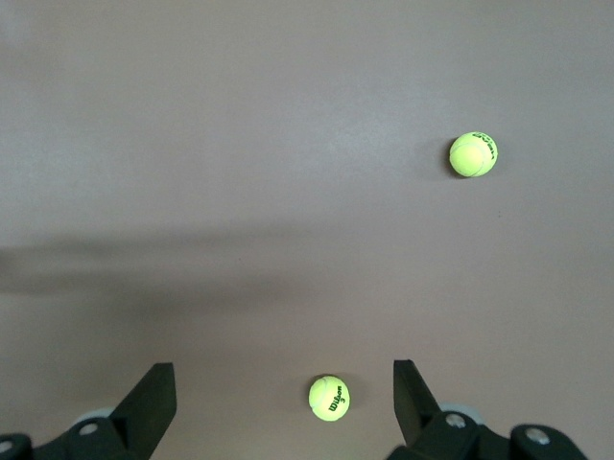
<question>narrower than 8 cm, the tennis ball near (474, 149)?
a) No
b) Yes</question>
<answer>b) Yes</answer>
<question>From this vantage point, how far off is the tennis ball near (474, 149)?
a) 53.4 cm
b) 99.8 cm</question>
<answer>a) 53.4 cm</answer>
